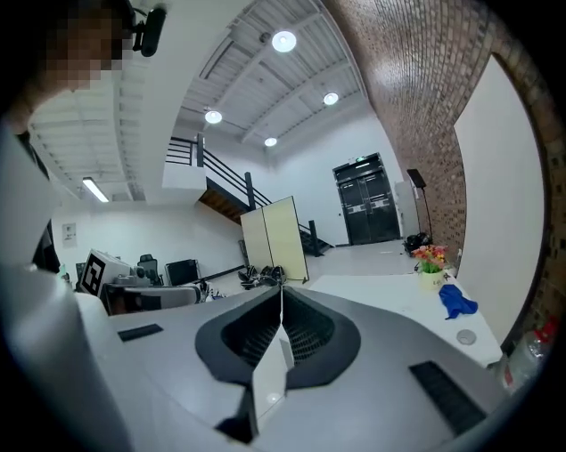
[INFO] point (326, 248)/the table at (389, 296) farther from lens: point (326, 248)
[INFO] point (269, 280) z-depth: 2.60 metres
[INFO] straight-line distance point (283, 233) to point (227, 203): 2.23 metres
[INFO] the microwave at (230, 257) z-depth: not found
